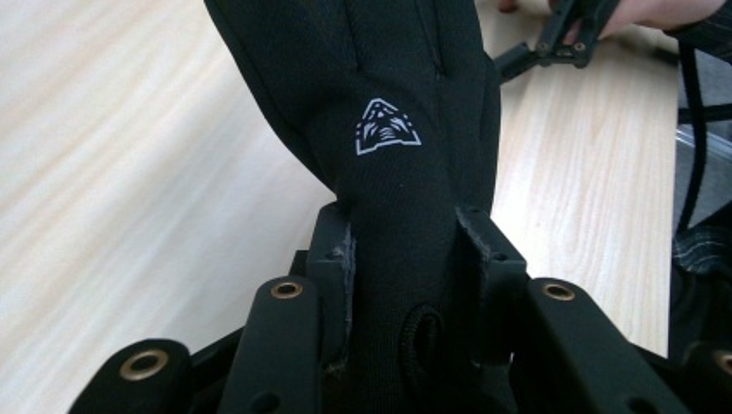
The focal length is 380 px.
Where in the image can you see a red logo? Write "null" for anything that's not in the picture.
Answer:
null
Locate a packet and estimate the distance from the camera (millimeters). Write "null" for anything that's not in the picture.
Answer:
null
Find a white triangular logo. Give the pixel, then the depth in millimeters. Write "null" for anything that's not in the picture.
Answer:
389,126, 98 millimeters
